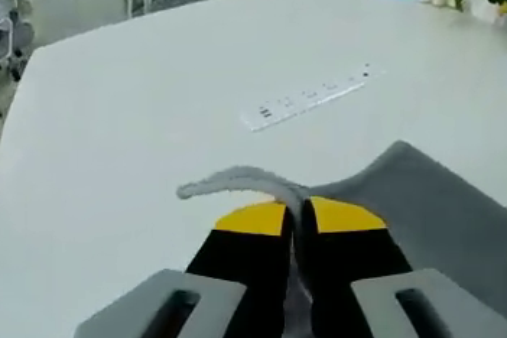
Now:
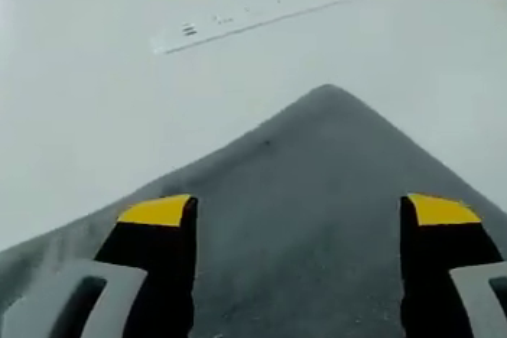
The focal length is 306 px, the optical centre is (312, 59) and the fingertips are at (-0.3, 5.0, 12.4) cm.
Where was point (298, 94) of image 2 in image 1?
[380, 151]
